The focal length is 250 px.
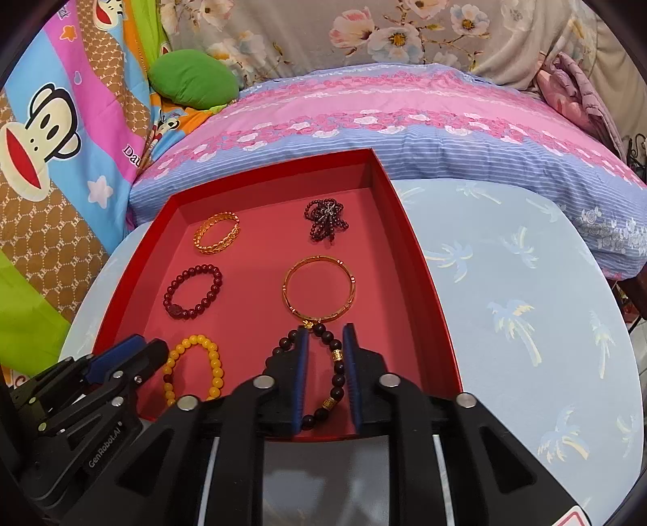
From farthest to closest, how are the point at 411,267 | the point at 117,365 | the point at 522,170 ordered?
the point at 522,170 → the point at 411,267 → the point at 117,365

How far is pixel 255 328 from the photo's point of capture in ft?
0.574

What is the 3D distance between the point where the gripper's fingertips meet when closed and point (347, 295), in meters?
0.056

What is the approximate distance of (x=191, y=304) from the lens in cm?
19.9

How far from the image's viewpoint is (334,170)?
0.241 meters

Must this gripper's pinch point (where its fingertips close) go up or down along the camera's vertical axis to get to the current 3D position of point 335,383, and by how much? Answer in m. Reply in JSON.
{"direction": "down", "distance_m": 0.028}

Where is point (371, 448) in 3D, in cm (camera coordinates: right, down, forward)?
(2.5, 9.6, 11.1)

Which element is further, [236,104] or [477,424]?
[236,104]

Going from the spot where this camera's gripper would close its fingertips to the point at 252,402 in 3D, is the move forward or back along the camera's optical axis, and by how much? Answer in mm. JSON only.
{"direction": "back", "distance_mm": 61}

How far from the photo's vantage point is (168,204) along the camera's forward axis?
0.239 metres

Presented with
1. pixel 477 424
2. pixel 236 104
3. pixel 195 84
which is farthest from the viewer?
pixel 236 104

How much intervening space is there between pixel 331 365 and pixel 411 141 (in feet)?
0.896

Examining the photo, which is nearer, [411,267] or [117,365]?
[117,365]

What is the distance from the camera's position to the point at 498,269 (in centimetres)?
16.6

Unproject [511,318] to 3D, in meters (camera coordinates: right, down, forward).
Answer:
(0.132, 0.032, 0.139)

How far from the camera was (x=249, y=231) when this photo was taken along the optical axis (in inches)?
9.78

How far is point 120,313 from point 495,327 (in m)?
0.293

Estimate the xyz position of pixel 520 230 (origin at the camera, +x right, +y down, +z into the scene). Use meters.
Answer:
(0.190, -0.041, 0.187)

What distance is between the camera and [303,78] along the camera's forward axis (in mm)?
737

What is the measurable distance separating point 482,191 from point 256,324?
0.267 metres

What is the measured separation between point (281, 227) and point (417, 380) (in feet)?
0.600

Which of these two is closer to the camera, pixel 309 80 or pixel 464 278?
pixel 464 278

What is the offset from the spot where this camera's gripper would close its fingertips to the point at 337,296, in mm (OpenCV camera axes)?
(8, -19, 51)

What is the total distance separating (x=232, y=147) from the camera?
341 millimetres

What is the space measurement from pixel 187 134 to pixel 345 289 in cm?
62.5

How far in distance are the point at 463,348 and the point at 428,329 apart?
0.041 metres

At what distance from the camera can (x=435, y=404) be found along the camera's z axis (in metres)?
0.071
